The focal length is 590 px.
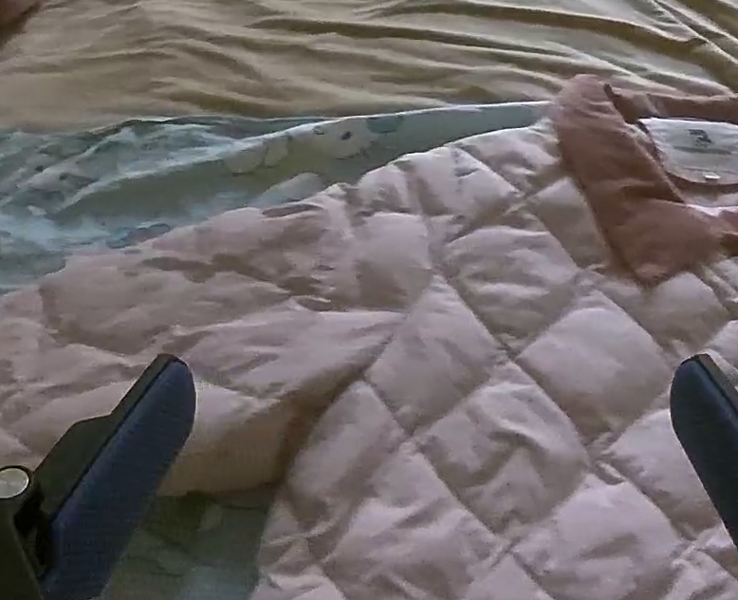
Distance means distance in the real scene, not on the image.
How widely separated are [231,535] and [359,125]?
1.009 ft

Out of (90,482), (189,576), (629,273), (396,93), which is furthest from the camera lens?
(396,93)

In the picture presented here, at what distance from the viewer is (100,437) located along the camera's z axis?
0.090 m

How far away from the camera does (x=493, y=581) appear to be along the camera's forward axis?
239 millimetres

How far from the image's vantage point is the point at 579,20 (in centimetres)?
53.5

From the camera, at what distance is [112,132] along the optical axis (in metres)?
0.479

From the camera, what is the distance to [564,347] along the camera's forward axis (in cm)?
30.8

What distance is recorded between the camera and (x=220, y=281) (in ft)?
1.116

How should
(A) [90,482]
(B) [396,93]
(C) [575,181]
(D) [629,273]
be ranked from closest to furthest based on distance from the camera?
(A) [90,482]
(D) [629,273]
(C) [575,181]
(B) [396,93]

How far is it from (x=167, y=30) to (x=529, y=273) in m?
0.493

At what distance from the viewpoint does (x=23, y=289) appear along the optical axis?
0.367 m

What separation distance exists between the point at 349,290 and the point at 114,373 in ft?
0.473

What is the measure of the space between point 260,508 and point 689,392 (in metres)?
0.240

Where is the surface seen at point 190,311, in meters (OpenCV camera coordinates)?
(-0.104, 0.009, 0.330)

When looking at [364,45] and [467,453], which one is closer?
[467,453]

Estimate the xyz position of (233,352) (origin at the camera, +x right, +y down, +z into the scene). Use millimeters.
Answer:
(-72, 29, 307)

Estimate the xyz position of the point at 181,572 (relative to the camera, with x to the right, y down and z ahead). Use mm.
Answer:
(-99, 145, 272)

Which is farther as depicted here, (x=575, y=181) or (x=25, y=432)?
(x=575, y=181)

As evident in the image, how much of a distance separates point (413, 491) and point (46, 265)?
0.323m

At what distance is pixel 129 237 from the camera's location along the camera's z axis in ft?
1.360

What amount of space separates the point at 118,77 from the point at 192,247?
0.303 meters

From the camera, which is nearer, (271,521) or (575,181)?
(271,521)

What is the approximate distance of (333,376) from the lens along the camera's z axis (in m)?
0.297
